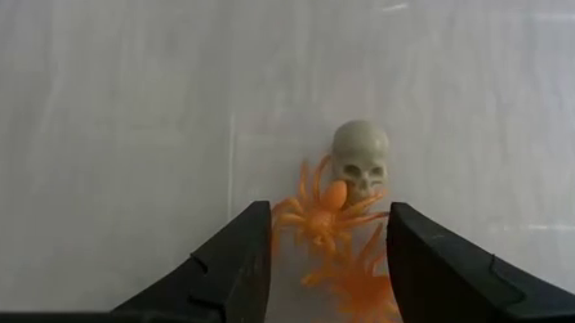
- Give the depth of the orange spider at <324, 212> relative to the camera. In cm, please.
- 11.2 cm
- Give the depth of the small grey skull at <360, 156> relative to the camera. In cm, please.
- 11.5 cm
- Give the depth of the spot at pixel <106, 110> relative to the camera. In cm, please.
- 12.1 cm
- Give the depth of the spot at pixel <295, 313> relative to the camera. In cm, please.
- 11.0 cm
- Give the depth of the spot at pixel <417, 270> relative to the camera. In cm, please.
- 8.5 cm
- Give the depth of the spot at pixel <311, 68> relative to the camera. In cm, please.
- 12.7 cm
